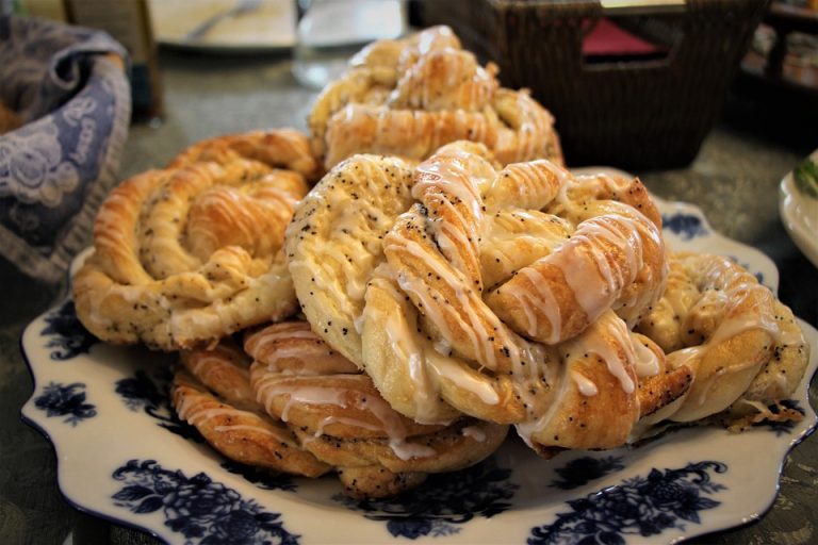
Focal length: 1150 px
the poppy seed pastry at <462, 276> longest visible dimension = 12 cm.
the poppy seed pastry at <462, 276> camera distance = 32 cm.
